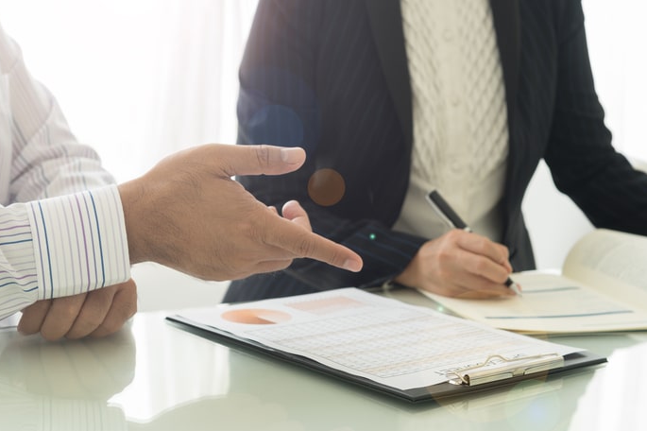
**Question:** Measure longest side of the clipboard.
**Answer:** 296 mm

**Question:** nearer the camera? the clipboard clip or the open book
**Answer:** The clipboard clip

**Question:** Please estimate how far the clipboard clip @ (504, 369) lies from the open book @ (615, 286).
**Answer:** 315 mm

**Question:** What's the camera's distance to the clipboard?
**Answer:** 795 mm

